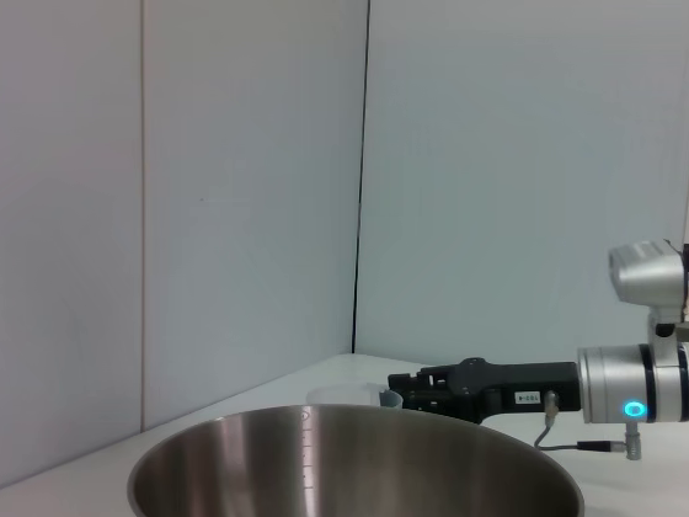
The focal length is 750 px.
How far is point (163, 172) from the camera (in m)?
0.67
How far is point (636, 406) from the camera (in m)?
0.52
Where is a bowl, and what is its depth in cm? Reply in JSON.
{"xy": [356, 494], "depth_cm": 48.1}
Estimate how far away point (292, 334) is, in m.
0.90
